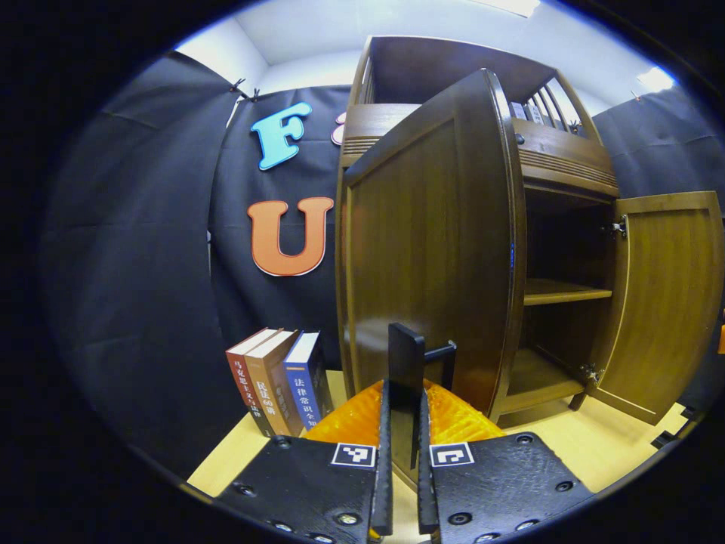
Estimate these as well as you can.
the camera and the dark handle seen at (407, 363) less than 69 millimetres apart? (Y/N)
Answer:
N
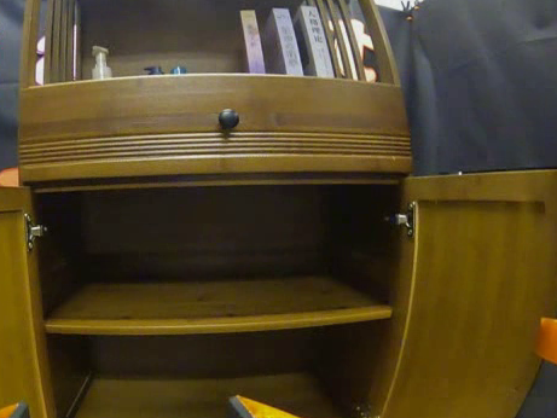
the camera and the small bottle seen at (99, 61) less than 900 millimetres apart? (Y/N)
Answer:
Y
